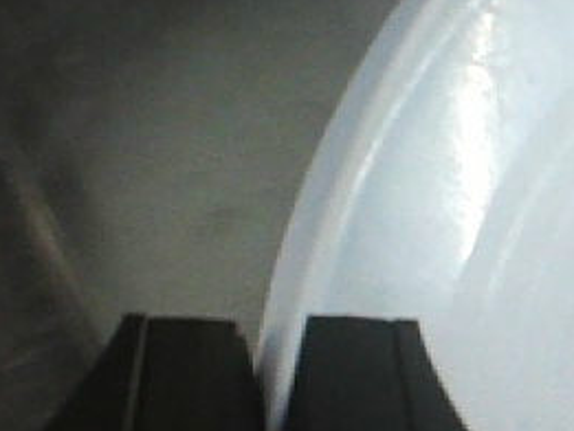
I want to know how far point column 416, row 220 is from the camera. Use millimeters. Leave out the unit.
137
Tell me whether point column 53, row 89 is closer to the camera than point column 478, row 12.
No.
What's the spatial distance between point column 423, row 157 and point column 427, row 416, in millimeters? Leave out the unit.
47
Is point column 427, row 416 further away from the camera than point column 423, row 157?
No.
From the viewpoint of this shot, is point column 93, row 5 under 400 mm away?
Yes.
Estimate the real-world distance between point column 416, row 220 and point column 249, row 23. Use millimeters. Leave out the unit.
126
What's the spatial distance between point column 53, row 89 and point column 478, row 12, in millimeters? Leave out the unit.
128
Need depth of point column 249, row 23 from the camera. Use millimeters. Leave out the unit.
252
